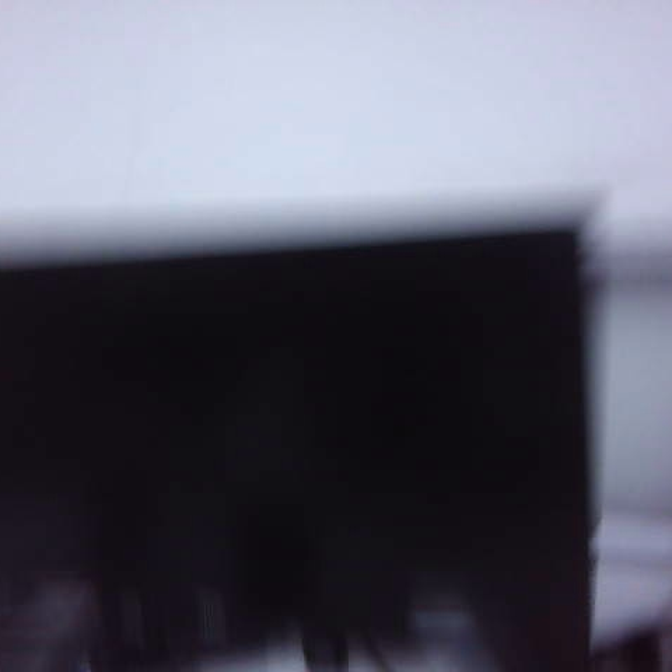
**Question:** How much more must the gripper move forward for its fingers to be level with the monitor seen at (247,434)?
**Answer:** 0.279 metres along the approach axis.

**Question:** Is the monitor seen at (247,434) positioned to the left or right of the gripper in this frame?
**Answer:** My answer: left.

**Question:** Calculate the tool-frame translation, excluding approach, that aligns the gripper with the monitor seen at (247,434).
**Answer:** Go 0.042 metres left and 0.210 metres down.

